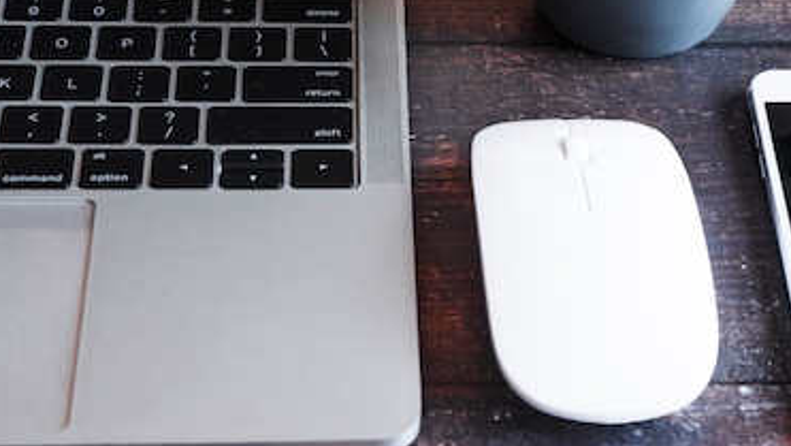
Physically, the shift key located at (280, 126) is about 0.041 metres in length.
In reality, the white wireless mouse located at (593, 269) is 0.059 metres wide.
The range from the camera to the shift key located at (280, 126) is 0.538 metres.
